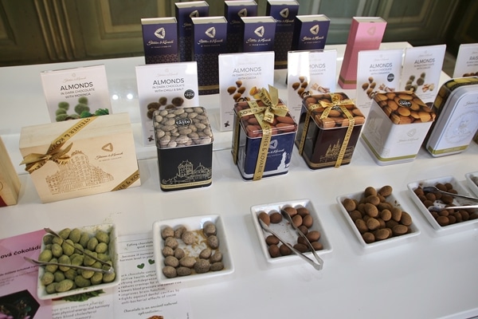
Checking: how far is the spot at [458, 104] from my camera right now? (in centimetres) Format: JSON

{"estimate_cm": 93.0}

Is it more than 120 cm from the camera to the metal tin at [183, 147]? Format: JSON

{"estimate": false}

Measure the metal tin at [183, 147] to the square white bowl at [380, 242], straight line. (in centimetres) Format: JSON

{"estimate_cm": 29.6}

please estimate depth for the silver serving tong at [81, 251]
(in centimetres) Format: JSON

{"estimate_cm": 77.4}

How far does the camera sit from the tin filled with almonds at [263, 135]? (in centimetres) Format: JSON

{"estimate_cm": 85.4}

Judge whether the square white bowl at [380, 242] lies more than 140 cm away from the camera. Format: JSON

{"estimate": false}

Let me know the depth of the spot at [286, 145]. (in centimetres) Format: JSON

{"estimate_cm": 88.2}

Say whether the spot at [380, 127] sits closer to the lens than the spot at [67, 246] does. Format: JSON

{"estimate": false}

